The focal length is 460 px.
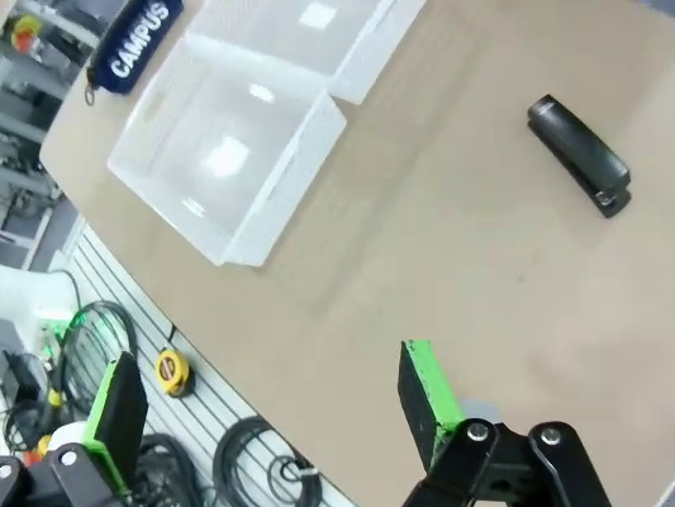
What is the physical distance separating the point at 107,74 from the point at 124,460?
0.774 meters

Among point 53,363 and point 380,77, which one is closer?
point 380,77

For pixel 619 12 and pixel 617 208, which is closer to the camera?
pixel 617 208

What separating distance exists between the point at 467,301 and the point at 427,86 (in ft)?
0.755

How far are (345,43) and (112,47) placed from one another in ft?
1.445

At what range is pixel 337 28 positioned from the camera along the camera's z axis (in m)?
0.536

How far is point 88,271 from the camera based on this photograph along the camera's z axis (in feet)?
2.975

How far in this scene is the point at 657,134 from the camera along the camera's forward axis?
347 mm

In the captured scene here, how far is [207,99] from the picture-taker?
2.019 feet

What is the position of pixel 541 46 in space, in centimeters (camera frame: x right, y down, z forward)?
(21.5, -21.4, 41.5)

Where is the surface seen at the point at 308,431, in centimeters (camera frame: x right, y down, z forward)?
(-2.9, 18.2, 44.7)

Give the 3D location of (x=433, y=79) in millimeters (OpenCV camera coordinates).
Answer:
(105, -187, 465)

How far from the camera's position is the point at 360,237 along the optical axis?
0.467m

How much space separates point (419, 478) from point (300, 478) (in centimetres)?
24.4

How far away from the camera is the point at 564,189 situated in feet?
1.257

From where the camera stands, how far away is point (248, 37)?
60.7 cm

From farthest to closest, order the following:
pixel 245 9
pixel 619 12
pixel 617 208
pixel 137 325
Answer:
pixel 137 325 > pixel 245 9 > pixel 619 12 > pixel 617 208

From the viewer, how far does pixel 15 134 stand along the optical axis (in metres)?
2.109

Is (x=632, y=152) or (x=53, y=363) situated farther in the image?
(x=53, y=363)

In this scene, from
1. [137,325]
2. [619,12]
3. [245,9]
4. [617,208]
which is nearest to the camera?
[617,208]

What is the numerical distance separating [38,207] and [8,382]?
2.111 metres

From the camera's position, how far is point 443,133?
448mm

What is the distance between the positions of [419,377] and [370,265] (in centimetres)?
33.8
